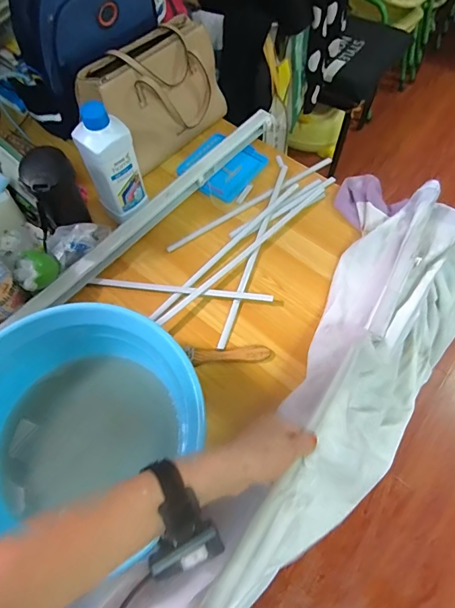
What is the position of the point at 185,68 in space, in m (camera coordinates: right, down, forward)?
(-0.083, -0.462, 0.826)

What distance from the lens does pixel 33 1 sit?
2.320ft

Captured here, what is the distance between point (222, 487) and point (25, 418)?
0.390m

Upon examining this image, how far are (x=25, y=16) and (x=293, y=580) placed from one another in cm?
142.1

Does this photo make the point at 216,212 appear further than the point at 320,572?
No

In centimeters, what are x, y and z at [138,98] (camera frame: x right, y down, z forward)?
(-16.8, -38.7, 79.4)

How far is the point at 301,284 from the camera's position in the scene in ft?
2.533

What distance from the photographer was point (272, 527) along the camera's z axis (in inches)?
17.04

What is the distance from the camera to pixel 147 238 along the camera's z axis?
81.1 cm

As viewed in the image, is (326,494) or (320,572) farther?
(320,572)

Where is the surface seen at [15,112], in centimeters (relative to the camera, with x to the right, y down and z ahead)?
(-49.0, -44.2, 97.2)

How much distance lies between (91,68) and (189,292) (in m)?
0.437

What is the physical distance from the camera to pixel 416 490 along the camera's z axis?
1260mm

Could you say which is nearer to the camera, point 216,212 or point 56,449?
point 56,449

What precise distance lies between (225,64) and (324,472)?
37.25 inches

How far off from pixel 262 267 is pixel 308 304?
4.38 inches

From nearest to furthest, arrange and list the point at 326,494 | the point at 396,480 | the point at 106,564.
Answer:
the point at 106,564
the point at 326,494
the point at 396,480

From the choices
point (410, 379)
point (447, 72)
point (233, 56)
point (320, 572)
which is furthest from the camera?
point (447, 72)

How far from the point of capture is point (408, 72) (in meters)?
1.958

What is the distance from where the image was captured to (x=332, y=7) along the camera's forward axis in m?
1.113

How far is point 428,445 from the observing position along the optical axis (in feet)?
4.315

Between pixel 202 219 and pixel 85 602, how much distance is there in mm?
634

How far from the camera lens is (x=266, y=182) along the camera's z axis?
883mm
